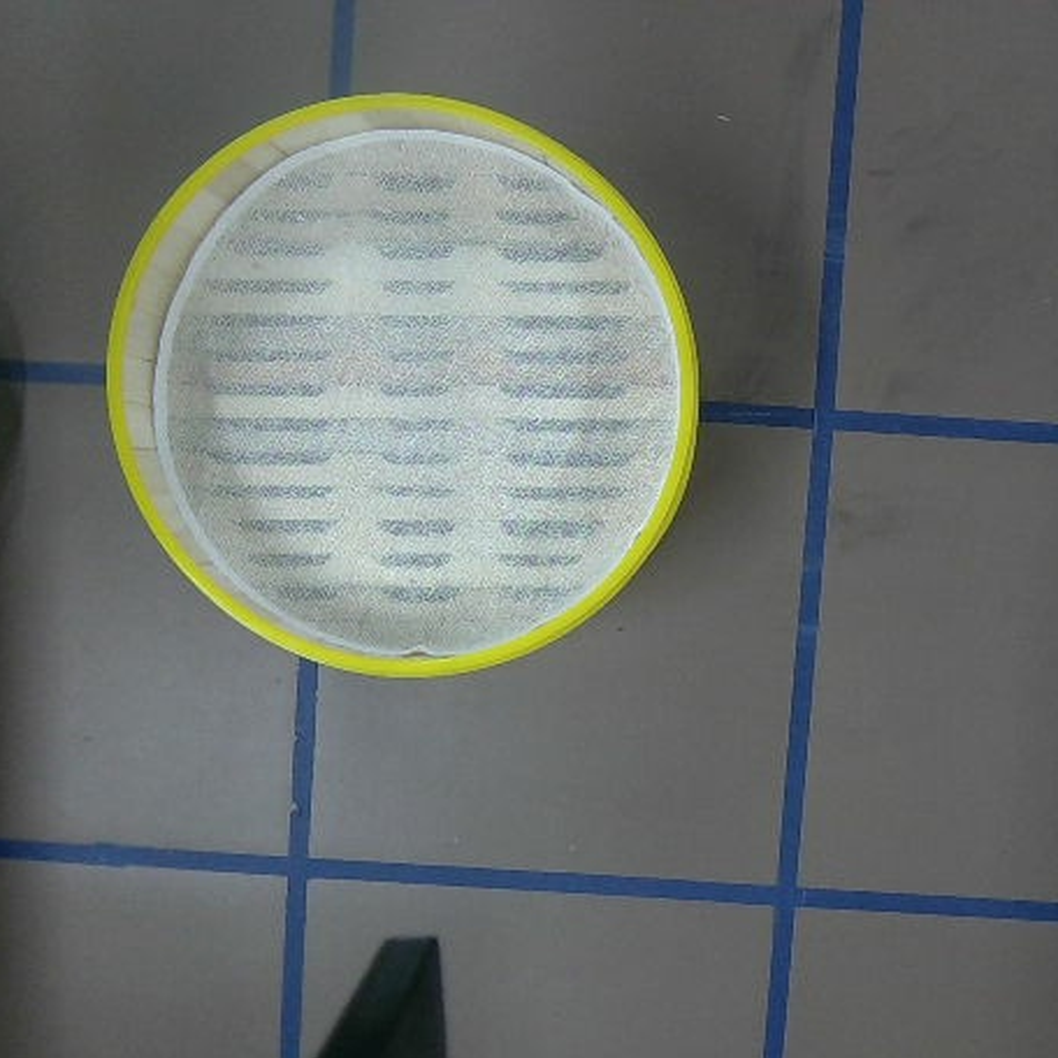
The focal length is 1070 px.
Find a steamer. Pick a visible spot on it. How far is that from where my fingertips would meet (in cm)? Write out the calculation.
Where the fingertips would meet: pixel (763, 953), depth ~ 16.0 cm
Steamer: pixel (397, 664), depth ~ 42.7 cm
Forward = object depth - fingertip depth = 42.7 - 16.0 = 26.7 cm
Right of the fingertips ~ -12.8 cm
Down from the fingertips ~ -1.4 cm
Total distance = sqrt(forward**2 + right**2 + down**2) = sqrt(26.7**2 + (-12.8)**2 + (-1.4)**2) = 29.6 cm
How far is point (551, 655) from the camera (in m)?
0.531
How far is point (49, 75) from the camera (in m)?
0.511
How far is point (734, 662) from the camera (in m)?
0.533
